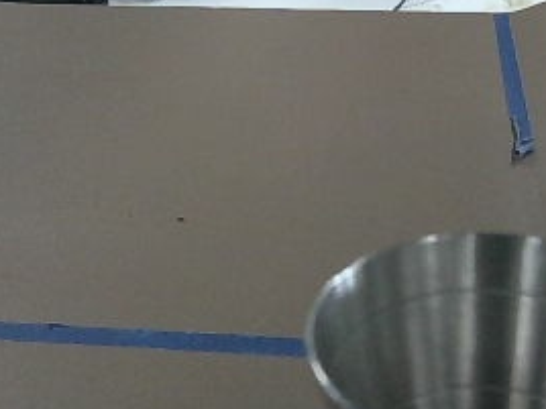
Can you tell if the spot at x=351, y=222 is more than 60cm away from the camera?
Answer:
No
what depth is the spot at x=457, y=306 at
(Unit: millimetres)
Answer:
141mm
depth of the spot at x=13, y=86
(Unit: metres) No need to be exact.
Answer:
0.55m
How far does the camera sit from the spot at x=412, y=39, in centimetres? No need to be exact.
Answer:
60cm
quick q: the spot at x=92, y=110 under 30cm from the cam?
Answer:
No
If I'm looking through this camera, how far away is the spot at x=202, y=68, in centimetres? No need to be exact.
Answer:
57cm
